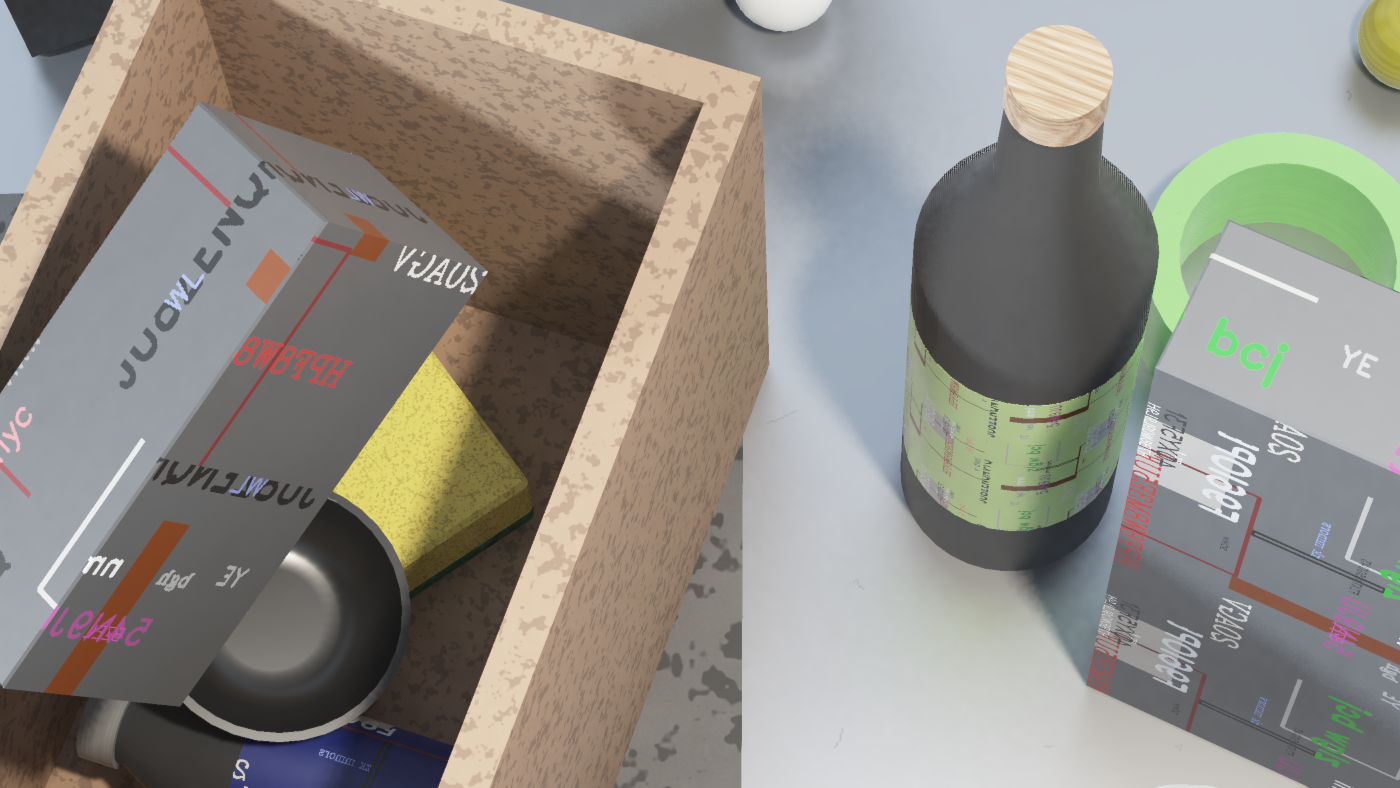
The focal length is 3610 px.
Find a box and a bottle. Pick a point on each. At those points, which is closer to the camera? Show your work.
Box: at (205, 401), depth ≈ 100.7 cm
Bottle: at (252, 763), depth ≈ 119.5 cm
Comparison: 100.7 < 119.5
Closer to the camera: box
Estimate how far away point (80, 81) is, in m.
1.114
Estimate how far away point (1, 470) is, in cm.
103.6
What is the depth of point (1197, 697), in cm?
121.6
